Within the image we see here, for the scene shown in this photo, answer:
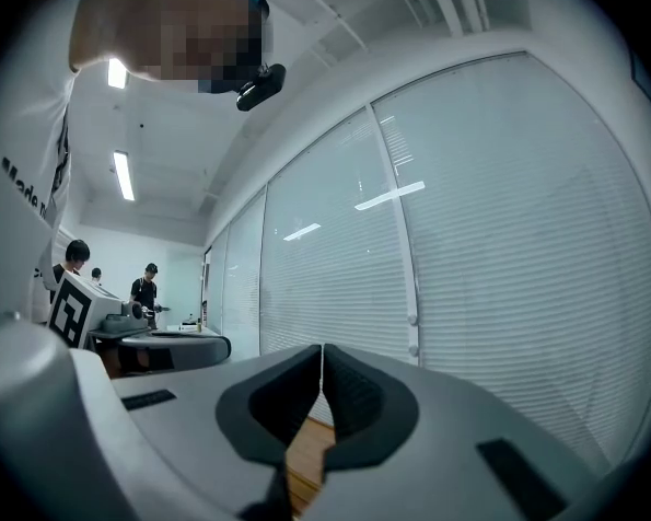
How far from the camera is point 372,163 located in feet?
2.320

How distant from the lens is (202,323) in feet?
9.759

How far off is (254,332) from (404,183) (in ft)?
4.628

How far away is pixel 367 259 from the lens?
0.664 meters

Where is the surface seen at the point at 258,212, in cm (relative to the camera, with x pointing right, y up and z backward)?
(-62.3, 44.8, -145.2)

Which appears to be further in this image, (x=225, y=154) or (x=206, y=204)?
(x=206, y=204)

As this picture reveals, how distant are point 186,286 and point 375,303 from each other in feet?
13.018

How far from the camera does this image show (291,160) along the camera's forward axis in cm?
119.1

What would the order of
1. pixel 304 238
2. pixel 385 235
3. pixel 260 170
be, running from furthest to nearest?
pixel 260 170 → pixel 304 238 → pixel 385 235

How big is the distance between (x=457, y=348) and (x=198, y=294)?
4.225 m

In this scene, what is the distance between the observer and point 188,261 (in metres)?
3.047

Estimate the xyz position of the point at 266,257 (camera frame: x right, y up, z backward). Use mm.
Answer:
(-451, 22, -1217)

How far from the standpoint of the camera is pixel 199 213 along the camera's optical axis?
11.071 ft

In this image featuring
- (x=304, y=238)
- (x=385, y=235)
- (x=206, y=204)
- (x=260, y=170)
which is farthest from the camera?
(x=206, y=204)

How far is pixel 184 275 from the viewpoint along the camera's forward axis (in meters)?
2.925

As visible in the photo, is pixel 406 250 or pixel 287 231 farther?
pixel 287 231

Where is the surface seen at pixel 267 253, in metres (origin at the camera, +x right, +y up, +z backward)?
(-0.443, 0.055, -1.220)

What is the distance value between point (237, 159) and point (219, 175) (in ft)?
1.919

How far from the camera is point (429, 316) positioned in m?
0.470

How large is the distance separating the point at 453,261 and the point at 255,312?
51.86 inches

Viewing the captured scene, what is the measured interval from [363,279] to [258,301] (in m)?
0.907

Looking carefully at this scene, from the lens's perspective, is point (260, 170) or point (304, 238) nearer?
point (304, 238)

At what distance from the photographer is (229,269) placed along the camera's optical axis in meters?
1.818
